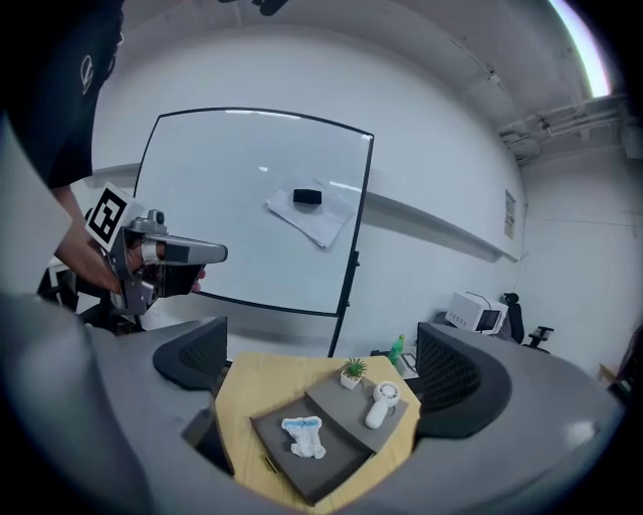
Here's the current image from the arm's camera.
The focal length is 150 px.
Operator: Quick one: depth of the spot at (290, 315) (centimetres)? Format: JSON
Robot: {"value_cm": 98.6}
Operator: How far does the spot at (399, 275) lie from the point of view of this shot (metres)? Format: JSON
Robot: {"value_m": 1.073}
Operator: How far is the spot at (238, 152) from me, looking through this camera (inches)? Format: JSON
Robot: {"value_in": 20.8}
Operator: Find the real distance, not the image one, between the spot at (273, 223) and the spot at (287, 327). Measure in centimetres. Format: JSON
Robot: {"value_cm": 75.7}
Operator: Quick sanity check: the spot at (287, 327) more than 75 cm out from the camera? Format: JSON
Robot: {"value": true}
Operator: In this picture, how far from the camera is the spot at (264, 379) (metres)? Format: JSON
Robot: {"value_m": 0.385}
